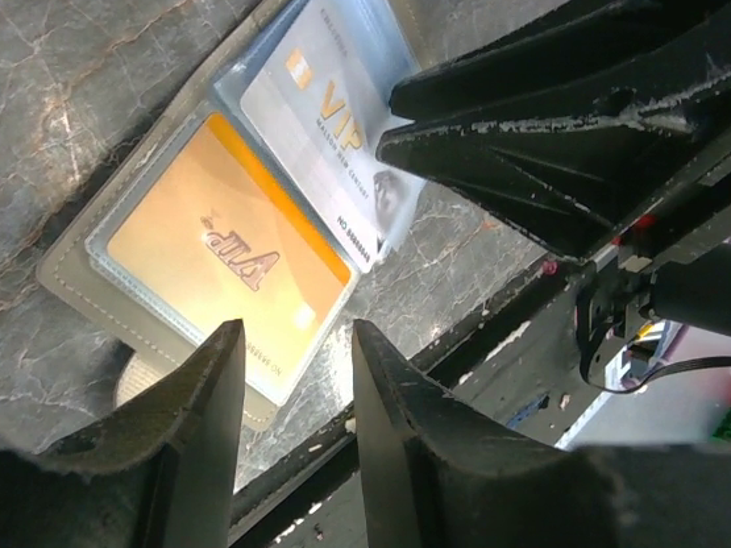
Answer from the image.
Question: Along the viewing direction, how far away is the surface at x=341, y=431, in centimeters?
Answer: About 26.3 cm.

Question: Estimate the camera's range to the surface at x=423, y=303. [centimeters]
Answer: I'd estimate 27.4 cm.

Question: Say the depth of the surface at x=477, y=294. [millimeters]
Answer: Approximately 303 mm.

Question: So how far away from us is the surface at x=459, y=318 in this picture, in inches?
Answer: I'd estimate 11.7 in.

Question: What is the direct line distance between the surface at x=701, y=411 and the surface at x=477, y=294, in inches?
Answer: Best guess: 19.0 in.

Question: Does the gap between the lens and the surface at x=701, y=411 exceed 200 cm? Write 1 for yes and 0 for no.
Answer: 0

